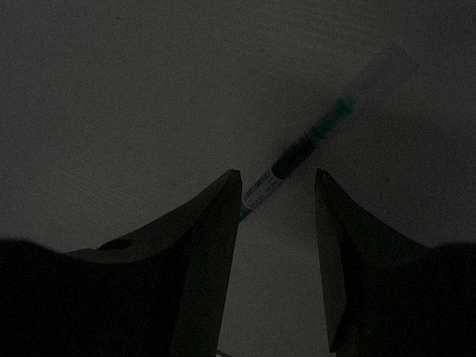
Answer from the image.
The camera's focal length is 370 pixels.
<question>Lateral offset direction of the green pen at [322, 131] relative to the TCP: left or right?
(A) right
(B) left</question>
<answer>(A) right</answer>
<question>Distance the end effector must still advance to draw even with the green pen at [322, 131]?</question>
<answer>0.026 meters.</answer>
